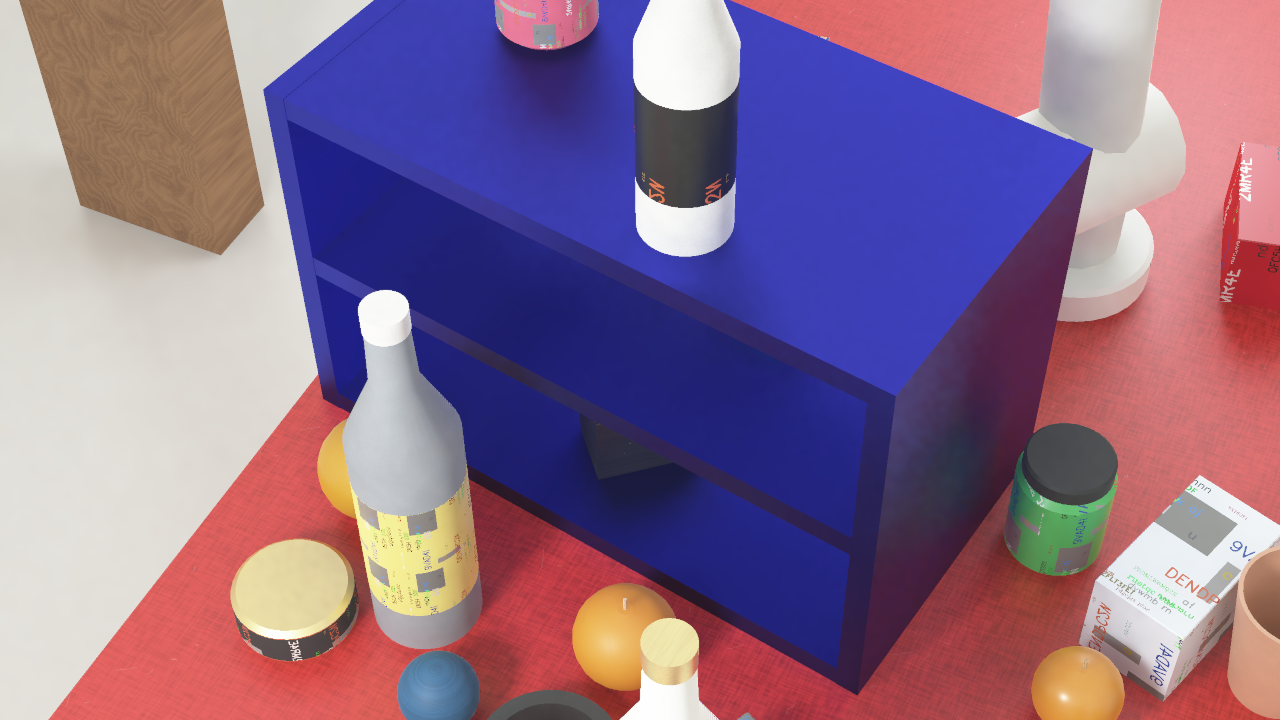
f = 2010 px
* **the jar at (1061, 499) - width:** 0.2 feet.
* **the jar at (1061, 499) length estimate:** 0.4 feet.
* **the bottle at (410, 489) distance from viewpoint:** 4.1 feet.
* **the jar at (1061, 499) depth:** 4.4 feet.
